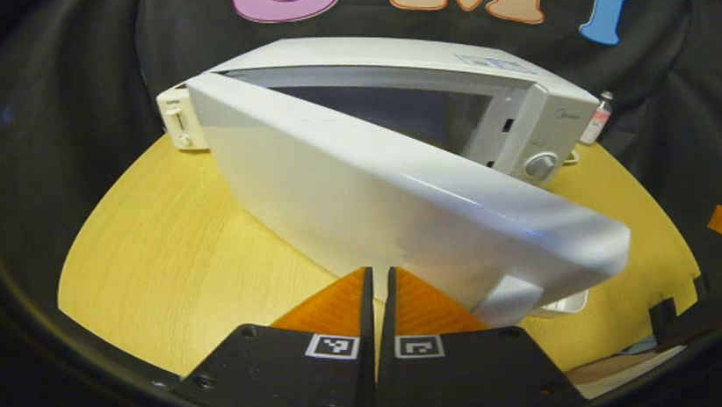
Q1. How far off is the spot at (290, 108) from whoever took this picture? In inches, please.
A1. 6.3 in

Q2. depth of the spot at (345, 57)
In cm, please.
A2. 23.6 cm

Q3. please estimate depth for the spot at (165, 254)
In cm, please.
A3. 33.0 cm

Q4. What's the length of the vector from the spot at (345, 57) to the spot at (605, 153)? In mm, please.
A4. 711 mm

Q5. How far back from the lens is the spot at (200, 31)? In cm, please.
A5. 47.6 cm

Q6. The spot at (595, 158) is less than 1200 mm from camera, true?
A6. yes

